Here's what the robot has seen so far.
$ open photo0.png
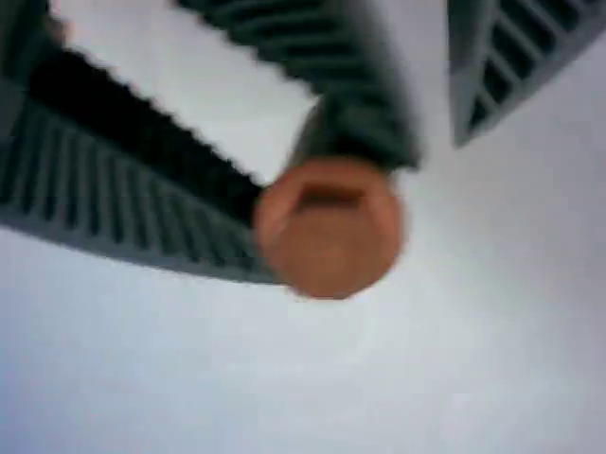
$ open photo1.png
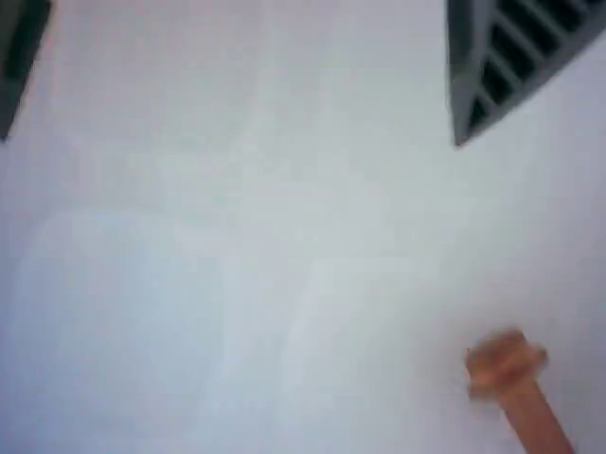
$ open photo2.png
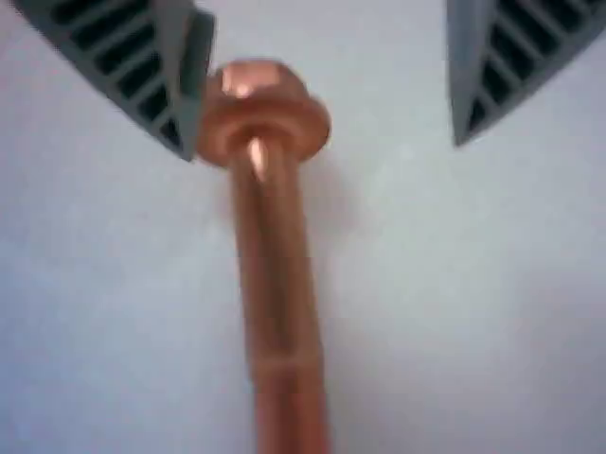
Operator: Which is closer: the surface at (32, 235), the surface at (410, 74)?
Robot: The surface at (410, 74).
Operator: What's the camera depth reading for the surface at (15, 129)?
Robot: That's 146 mm.
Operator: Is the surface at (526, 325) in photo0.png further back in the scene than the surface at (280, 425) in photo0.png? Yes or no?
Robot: yes
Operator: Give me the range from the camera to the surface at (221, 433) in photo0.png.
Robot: Depth: 214 mm.
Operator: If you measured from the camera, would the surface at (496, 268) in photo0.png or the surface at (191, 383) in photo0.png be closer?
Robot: Should be the surface at (191, 383) in photo0.png.
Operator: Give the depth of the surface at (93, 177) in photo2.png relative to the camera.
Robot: I'd estimate 155 mm.
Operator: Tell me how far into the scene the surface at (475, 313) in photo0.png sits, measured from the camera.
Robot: Approximately 258 mm.
